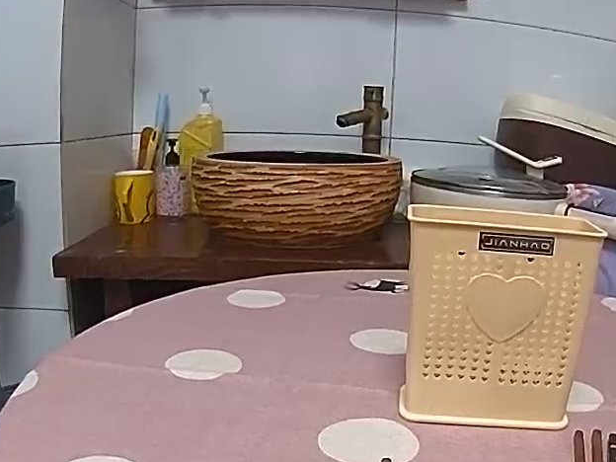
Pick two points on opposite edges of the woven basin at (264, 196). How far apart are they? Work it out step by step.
Actual size ≈ 34.6 cm
Opposite edges: (194, 197), (397, 197)
Size in the image = 397 - 194 = 203 px
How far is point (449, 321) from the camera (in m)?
0.42
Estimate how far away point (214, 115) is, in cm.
130.6
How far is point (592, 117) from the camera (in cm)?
114.1
